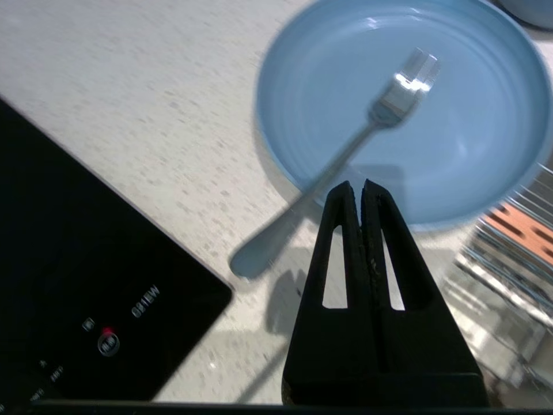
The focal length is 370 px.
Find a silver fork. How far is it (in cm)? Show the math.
Position in the image: (411, 82)
Edges: (240, 275), (434, 57)
Apparent size = √((434 − 240)² + (275 − 57)²) = 292 px
Physical size ≈ 20.1 cm
Distance from the camera = focal length × physical size / apparent size = 370 × 20.1 / 292 = 25.5 cm
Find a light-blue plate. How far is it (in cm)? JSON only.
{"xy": [468, 150], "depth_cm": 23.9}
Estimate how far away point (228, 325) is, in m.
0.223
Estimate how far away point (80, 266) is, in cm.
23.5
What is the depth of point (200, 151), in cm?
26.2
